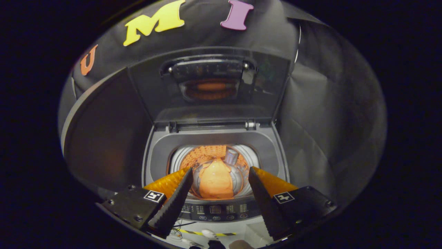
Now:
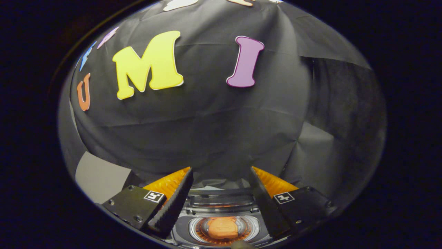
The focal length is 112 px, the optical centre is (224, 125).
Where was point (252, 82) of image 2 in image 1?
[244, 27]
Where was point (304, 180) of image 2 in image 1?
[303, 124]
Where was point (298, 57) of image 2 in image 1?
[285, 17]
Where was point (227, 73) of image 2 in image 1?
[221, 19]
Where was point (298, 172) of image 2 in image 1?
[292, 112]
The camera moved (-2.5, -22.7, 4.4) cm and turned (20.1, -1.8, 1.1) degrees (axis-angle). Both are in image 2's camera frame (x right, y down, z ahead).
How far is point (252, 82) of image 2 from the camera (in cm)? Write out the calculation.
Same point in image 1: (244, 27)
Lens distortion: too large to triangulate
Depth by eye ≈ 45.5 cm
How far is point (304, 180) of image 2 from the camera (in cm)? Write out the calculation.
Same point in image 1: (303, 124)
Lens distortion: too large to triangulate
Depth by eye ≈ 45.7 cm
